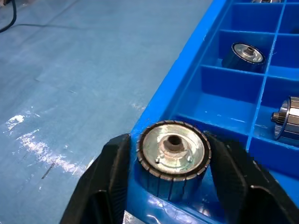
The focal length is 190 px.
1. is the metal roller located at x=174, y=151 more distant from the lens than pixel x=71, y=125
No.
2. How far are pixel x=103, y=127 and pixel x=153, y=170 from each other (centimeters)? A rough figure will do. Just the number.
12
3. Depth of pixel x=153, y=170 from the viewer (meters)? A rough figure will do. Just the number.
0.09
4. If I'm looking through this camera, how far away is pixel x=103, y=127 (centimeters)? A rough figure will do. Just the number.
20
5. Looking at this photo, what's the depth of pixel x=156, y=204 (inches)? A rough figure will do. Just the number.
3
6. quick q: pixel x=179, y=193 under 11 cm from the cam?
Yes.
